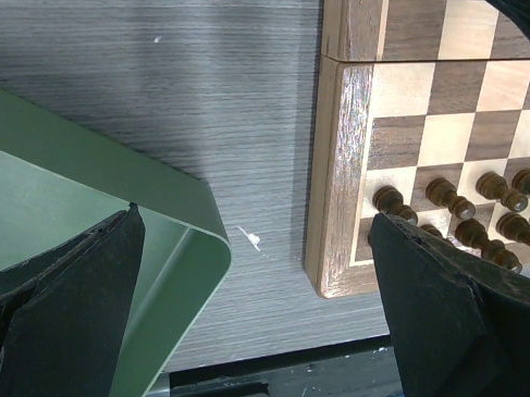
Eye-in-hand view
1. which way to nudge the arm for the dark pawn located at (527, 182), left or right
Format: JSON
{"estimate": "right"}
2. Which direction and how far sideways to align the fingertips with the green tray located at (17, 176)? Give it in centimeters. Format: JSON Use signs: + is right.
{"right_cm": -12}
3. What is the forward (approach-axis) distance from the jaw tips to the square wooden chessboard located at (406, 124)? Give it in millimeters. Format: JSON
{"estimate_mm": 77}
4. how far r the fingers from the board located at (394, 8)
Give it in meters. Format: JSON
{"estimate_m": 0.12}
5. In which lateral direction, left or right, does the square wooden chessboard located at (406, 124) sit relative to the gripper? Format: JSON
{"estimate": "right"}
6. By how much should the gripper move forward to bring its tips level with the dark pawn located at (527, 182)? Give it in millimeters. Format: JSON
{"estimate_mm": 72}
